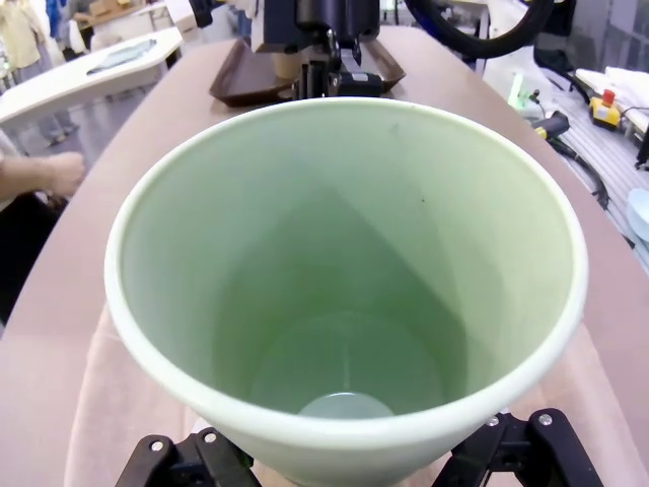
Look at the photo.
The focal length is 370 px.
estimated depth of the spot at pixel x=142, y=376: 20.5 cm
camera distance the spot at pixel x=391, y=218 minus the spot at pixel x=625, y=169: -47.8 cm
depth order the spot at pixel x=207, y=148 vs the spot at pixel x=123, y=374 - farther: the spot at pixel x=123, y=374
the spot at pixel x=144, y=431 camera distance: 18.1 cm
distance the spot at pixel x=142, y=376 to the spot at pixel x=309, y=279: 14.6 cm
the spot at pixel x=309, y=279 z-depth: 13.9 cm
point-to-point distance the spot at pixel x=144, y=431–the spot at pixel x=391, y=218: 18.4 cm
